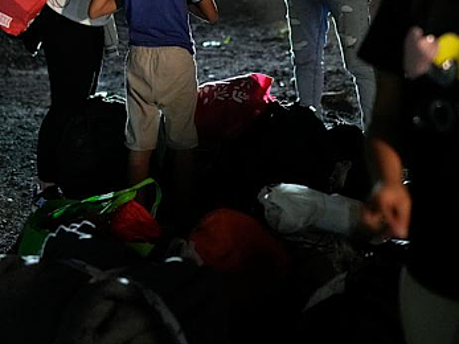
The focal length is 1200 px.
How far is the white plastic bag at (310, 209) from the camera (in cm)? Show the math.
Opposite edges: (259, 202), (362, 208)
Real span ≈ 38.7 cm
Span in the image = sqrt((362 - 259)^2 + (208 - 202)^2) = 103 px
Distance = focal length * real span / span in the image = 1200 * 38.7 / 103 = 450.9 cm
